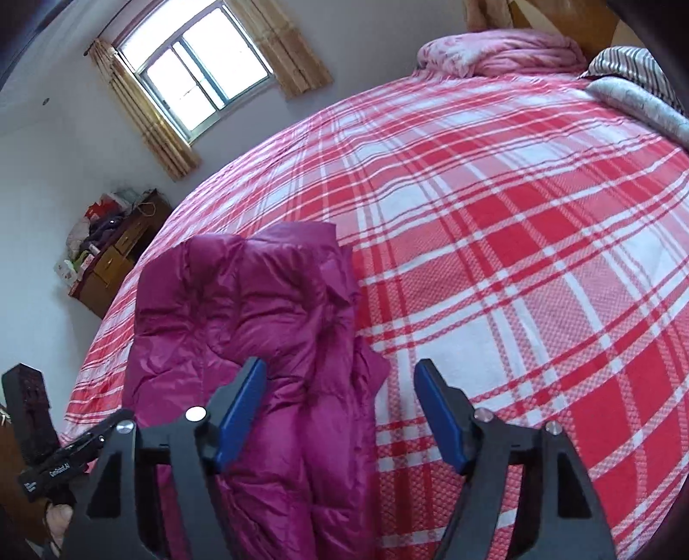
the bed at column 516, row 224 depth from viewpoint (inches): 6.1
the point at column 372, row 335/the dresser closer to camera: point at column 372, row 335
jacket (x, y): column 254, row 327
